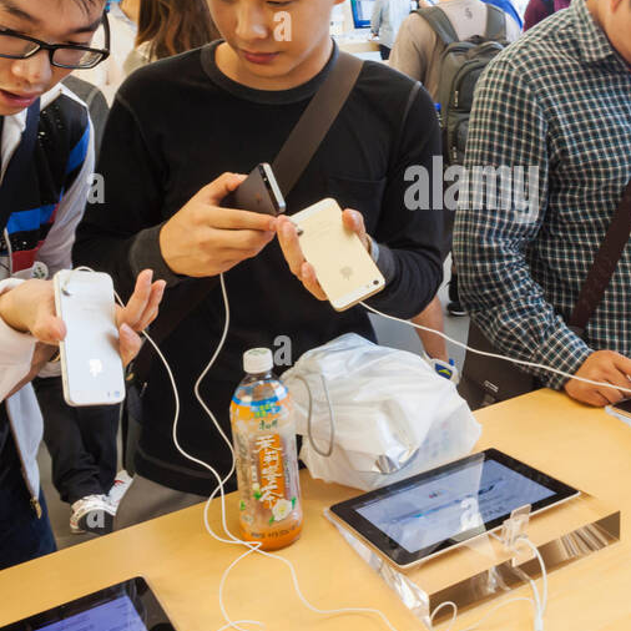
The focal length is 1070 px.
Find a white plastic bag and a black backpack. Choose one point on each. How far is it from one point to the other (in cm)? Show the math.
White plastic bag: at (374, 413), depth ~ 115.3 cm
Black backpack: at (460, 72), depth ~ 301.2 cm
Offset in the image plane ~ 67.5 cm
Depth offset = 301.2 - 115.3 = 185.9 cm
Distance = sqrt(offset in the image plane**2 + depth offset**2) = sqrt(67.5**2 + 185.9**2) = 197.8 cm
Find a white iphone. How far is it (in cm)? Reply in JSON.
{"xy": [89, 338], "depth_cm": 93.5}
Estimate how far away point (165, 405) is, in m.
1.40
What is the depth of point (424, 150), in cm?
144.4
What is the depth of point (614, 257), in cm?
156.1
